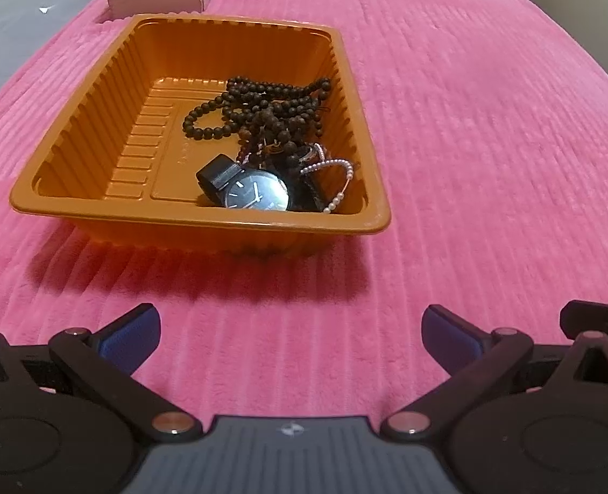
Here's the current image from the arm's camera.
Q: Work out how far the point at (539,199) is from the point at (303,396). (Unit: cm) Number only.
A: 27.3
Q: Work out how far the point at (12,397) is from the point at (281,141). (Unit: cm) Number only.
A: 26.1
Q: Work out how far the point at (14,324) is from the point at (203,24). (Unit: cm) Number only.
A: 30.8
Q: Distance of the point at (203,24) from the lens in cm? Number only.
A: 32.8
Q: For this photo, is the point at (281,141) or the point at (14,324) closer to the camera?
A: point at (14,324)
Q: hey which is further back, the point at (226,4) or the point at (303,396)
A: point at (226,4)
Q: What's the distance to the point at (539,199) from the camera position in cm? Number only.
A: 31.6
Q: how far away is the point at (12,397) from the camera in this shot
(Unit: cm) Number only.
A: 5.6
